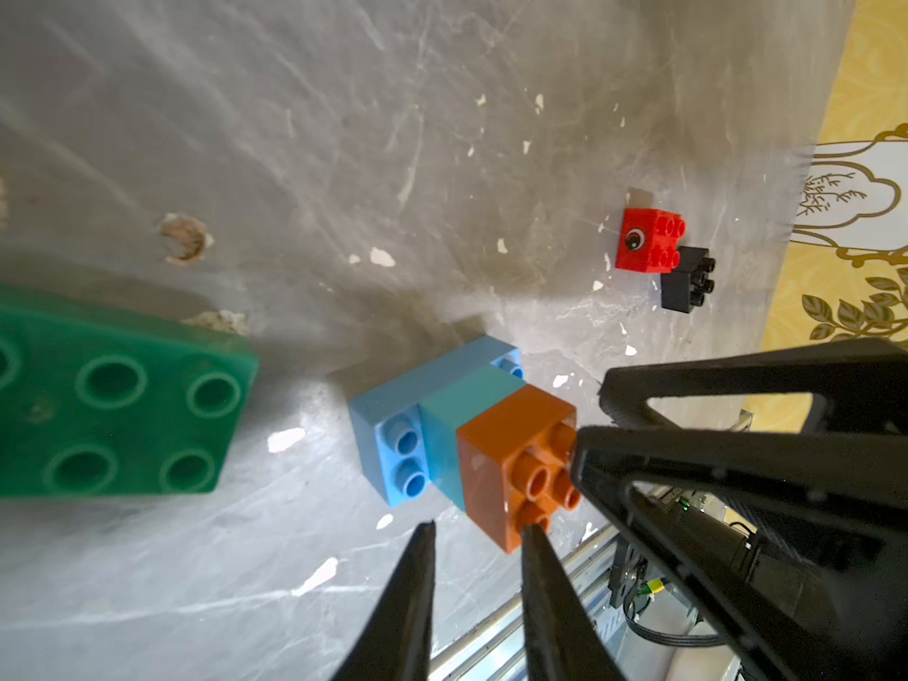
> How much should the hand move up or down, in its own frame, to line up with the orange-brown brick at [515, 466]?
Up by 1.2 cm.
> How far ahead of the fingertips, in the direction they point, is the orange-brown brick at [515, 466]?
1.3 cm.
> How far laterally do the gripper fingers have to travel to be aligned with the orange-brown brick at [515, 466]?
Right by 1.1 cm.
